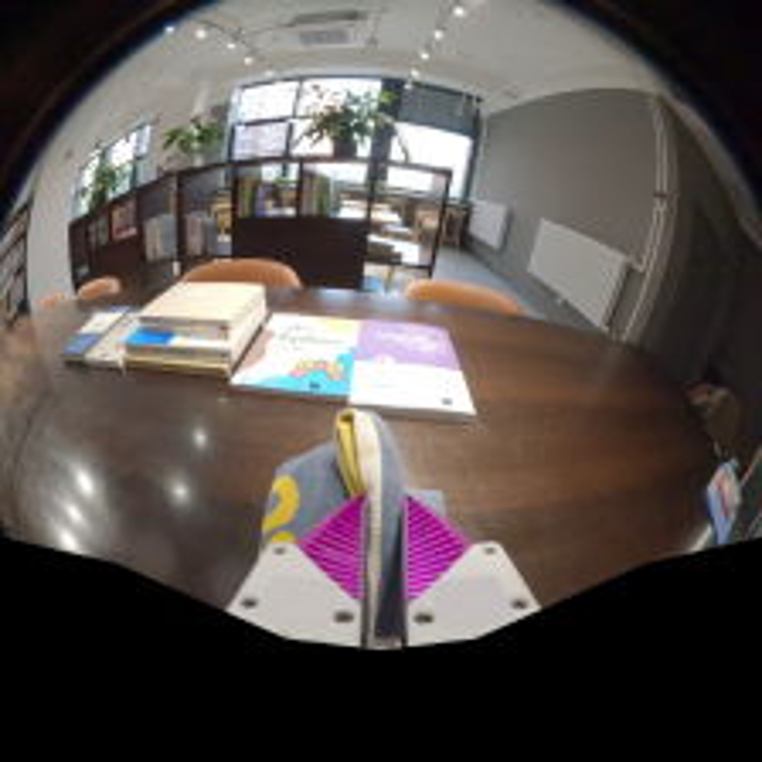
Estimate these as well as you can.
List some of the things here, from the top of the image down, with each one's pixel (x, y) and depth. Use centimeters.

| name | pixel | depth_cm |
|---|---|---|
| white radiator | [488, 222] | 416.1 |
| dark wooden bookshelf | [331, 250] | 141.8 |
| orange chair | [250, 270] | 79.8 |
| white radiator | [586, 273] | 206.9 |
| orange chair | [440, 290] | 84.3 |
| thick cream book | [185, 304] | 45.0 |
| purple and white book | [413, 369] | 49.8 |

